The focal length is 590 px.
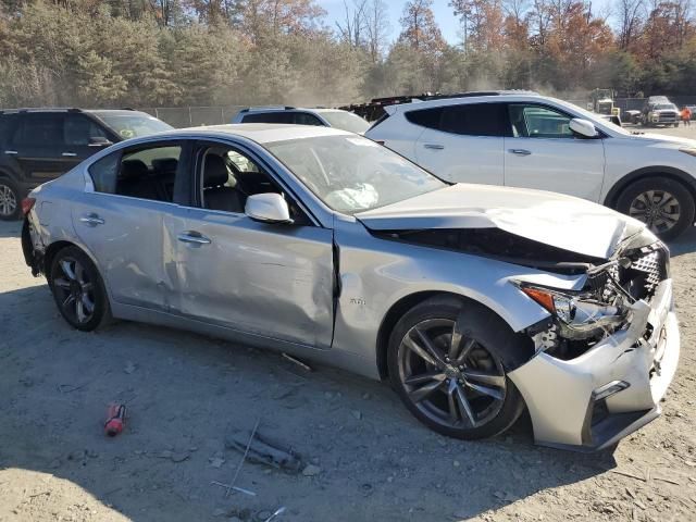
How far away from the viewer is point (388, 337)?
334 cm

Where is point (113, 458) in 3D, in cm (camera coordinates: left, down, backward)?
(126, 106, -317)

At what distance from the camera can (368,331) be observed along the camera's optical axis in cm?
332

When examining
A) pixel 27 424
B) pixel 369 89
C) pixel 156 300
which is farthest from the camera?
pixel 369 89

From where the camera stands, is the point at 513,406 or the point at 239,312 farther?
the point at 239,312

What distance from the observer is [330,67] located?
5159 centimetres

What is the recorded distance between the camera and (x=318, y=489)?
284 cm

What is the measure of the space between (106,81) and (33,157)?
92.5ft

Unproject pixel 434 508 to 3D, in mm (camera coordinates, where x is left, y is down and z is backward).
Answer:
(-391, 1118, -2668)

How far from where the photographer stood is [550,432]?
2.82 metres

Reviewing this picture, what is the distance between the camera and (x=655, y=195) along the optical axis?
6879 millimetres

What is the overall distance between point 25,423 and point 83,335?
4.45ft

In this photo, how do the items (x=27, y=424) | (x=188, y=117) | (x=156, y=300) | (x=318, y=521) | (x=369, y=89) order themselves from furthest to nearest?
1. (x=369, y=89)
2. (x=188, y=117)
3. (x=156, y=300)
4. (x=27, y=424)
5. (x=318, y=521)

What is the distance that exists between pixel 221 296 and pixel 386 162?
157 centimetres

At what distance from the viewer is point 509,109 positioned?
7461mm

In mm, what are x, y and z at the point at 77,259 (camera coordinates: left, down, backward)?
(2185, -13, -4773)

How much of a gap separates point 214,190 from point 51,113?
23.7ft

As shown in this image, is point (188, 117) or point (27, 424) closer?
point (27, 424)

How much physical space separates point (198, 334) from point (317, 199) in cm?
173

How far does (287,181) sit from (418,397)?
151 cm

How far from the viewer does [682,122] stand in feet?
145

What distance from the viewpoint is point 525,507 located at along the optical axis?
2.64 m
